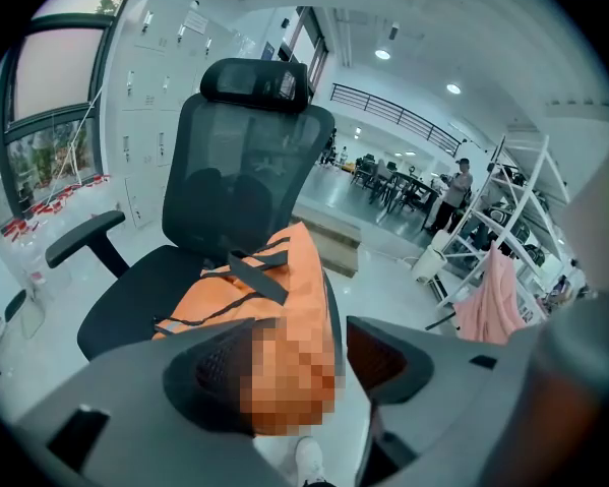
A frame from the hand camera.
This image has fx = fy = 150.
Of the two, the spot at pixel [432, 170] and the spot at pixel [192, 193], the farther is the spot at pixel [432, 170].
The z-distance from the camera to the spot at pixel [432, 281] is 1.50 m.
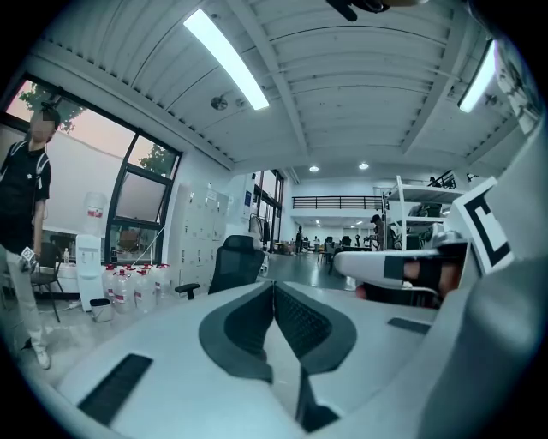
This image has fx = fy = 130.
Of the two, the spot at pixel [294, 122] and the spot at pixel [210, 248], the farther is the spot at pixel [210, 248].
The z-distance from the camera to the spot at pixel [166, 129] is 1.51 m.
